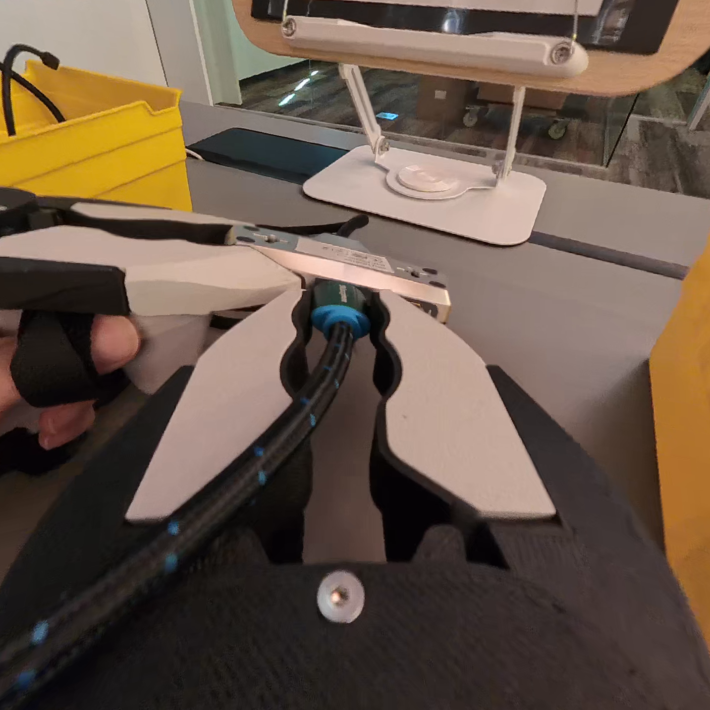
The scene depth at the point at x=598, y=257 is 33.1 cm.
Comparing how far the point at x=260, y=58 and the point at x=30, y=333 are from the camera, the nearer is the point at x=30, y=333.
Measured point to point, the point at x=30, y=333 and the point at x=592, y=494 are 14.8 cm apart.
The depth of the point at x=46, y=44 is 218.2 cm.
Comparing how far the point at x=654, y=268 and the point at x=561, y=116 are from the camera, the farther is the point at x=561, y=116.
The range from the camera to the point at x=592, y=494 is 7.0 cm.
The 3D distance between the point at x=46, y=44 and the point at x=598, y=257 comes to 329.6 cm.
